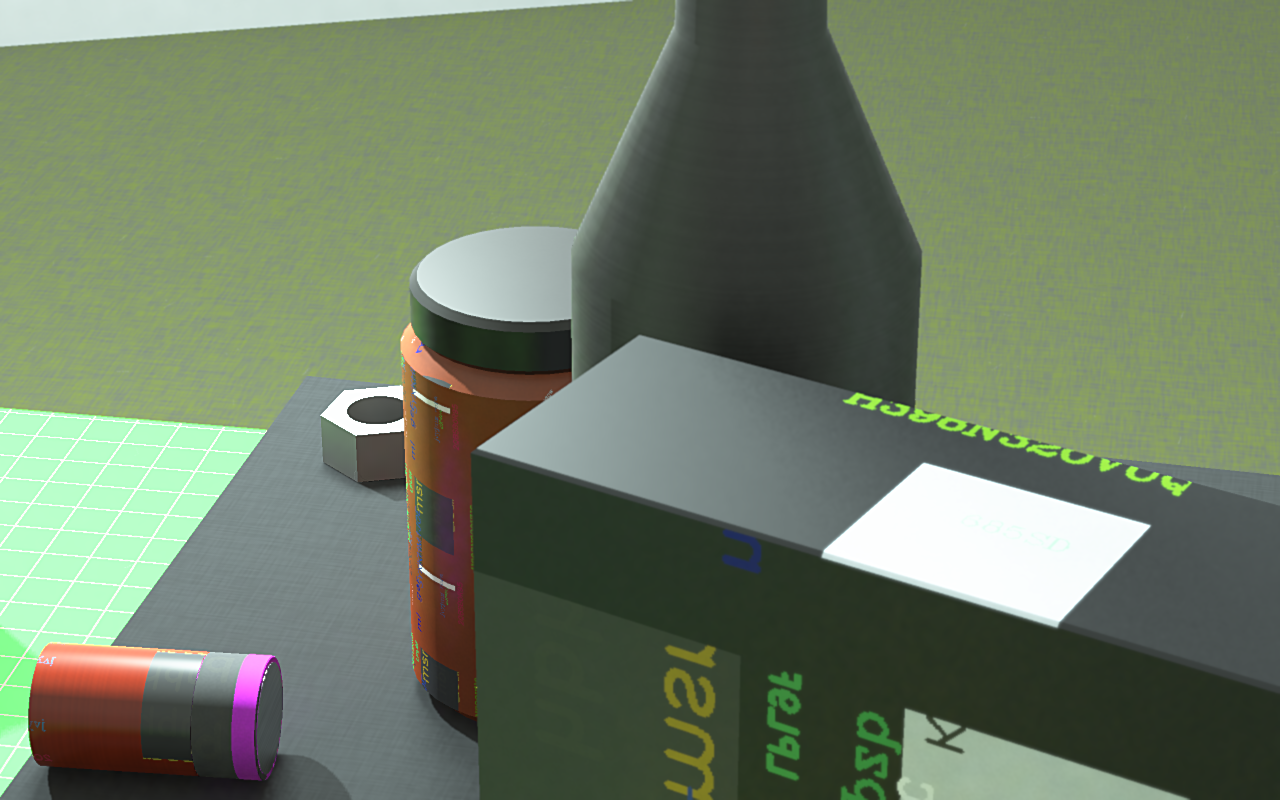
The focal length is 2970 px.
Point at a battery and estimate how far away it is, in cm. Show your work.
Location: (156, 711)
Edges: (29, 702), (281, 719)
Size in pixels = sqrt((281 - 29)^2 + (719 - 702)^2) = 253 px
Real size ≈ 6.6 cm
Distance from the camera = focal length * real size / size in pixels = 2970 * 6.6 / 253 = 77.5 cm
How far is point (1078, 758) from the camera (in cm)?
49.5
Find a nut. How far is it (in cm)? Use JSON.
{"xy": [365, 434], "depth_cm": 93.3}
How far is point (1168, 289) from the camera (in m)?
3.283
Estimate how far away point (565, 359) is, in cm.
76.0
